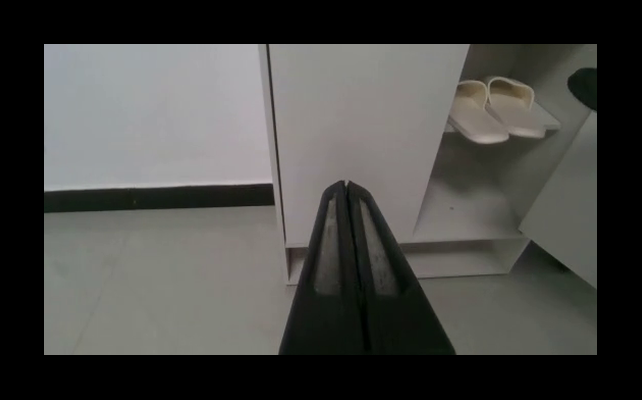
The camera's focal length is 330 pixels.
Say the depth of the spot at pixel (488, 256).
It's roughly 30.6 in from the lens.
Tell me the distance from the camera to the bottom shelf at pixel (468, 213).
The bottom shelf at pixel (468, 213) sits about 27.9 in away.
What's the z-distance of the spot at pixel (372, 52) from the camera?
Roughly 15.8 in.
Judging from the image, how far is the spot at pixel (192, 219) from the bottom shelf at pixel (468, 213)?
Straight line: 26.2 in.
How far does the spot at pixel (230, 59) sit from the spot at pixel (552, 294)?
That's roughly 33.5 in.
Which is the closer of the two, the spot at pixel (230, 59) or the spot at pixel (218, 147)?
The spot at pixel (230, 59) is closer.
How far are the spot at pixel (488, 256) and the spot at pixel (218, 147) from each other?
Looks like 26.9 in.
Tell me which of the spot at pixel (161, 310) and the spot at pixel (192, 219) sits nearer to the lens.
The spot at pixel (161, 310) is nearer.
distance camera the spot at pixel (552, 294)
The spot at pixel (552, 294) sits about 29.1 in away.
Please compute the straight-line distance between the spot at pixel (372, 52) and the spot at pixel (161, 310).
It's about 25.0 in.
